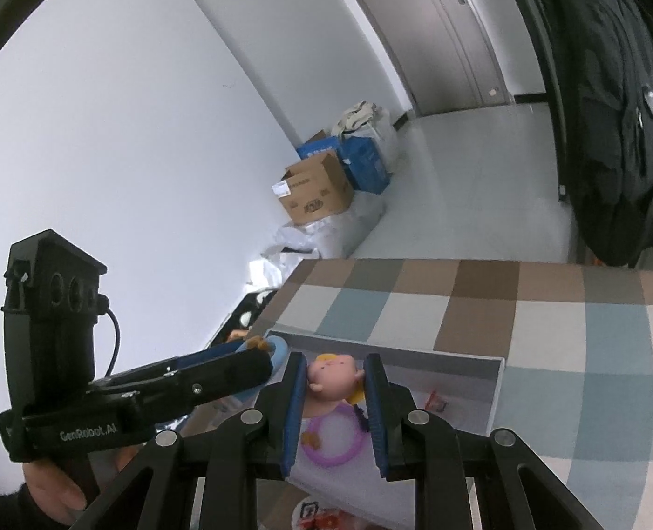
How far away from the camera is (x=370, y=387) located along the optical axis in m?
0.095

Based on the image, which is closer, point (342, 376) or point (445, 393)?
point (342, 376)

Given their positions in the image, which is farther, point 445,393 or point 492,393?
point 445,393

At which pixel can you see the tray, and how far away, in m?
(468, 389), 0.152 m

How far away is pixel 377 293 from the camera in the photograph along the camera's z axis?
11.55 inches

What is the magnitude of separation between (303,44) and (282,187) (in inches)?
39.76

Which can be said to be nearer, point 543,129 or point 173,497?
point 173,497

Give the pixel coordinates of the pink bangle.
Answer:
(333, 448)

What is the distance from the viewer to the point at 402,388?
0.092 meters

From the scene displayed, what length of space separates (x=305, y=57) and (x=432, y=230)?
4.077ft

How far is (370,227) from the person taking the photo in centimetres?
117.4

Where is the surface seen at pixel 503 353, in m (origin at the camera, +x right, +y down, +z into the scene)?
(0.131, 0.064, 0.176)

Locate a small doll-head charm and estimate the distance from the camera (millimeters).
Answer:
(329, 373), 114 millimeters

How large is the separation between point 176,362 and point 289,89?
1.495 meters

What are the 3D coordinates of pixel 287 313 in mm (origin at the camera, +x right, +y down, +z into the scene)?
(-47, 58, 339)

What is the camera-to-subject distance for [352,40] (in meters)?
1.647

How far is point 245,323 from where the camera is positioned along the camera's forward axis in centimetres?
103.9

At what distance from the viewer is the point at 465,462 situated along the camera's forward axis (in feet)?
0.188

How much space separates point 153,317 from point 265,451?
1.021 m

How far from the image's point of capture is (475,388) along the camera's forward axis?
148 millimetres
